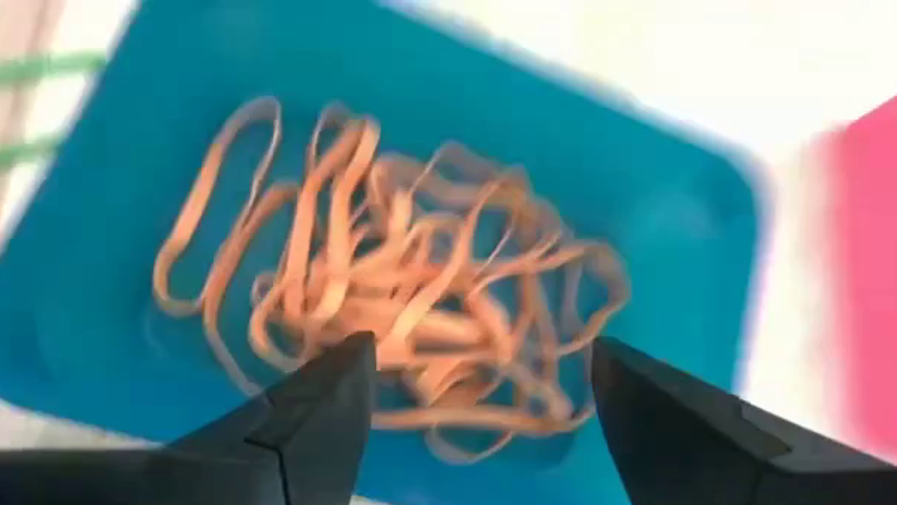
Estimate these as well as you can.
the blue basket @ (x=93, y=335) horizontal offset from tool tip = 12.0 centimeters left.
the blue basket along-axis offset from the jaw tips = 3.8 centimeters.
